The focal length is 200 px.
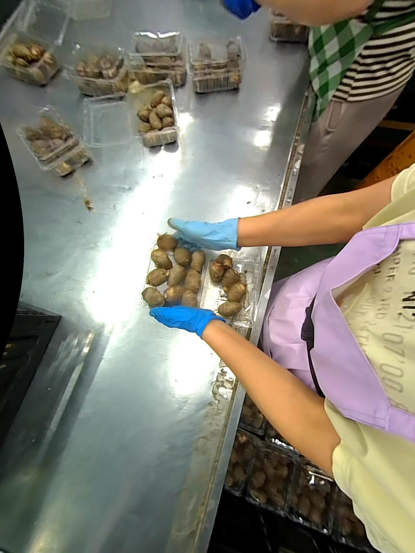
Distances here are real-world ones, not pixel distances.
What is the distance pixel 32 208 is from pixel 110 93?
16.62 inches

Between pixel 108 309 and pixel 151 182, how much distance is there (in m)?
0.37

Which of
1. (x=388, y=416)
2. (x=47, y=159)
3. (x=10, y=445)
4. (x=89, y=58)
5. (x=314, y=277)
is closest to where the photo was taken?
(x=388, y=416)

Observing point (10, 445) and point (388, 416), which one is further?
point (10, 445)

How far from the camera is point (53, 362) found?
1.571 ft

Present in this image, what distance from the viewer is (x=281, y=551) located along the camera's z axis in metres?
0.53

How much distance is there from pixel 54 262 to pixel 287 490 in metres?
0.96

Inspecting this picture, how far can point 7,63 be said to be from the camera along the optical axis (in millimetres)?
622

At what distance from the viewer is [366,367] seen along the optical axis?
7.31 inches

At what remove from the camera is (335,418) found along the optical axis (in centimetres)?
23.0

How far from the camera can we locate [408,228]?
199 mm

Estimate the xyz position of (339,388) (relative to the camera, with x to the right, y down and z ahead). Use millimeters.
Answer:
(143, 122, 222)

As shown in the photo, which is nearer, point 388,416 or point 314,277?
point 388,416

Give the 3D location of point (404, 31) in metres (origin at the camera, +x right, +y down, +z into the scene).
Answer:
(0.400, -0.497, 0.413)

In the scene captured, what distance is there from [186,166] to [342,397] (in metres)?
0.61

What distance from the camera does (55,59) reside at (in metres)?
0.64

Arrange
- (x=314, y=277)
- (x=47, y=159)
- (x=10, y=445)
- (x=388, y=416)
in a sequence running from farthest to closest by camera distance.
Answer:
(x=47, y=159) > (x=10, y=445) > (x=314, y=277) > (x=388, y=416)

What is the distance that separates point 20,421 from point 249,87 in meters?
1.08

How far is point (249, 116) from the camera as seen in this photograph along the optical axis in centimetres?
61.9

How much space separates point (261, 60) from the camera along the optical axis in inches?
25.58

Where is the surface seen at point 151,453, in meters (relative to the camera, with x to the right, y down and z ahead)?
(-0.116, 0.369, 0.425)

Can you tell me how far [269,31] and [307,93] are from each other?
262 millimetres

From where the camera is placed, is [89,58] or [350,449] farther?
[89,58]
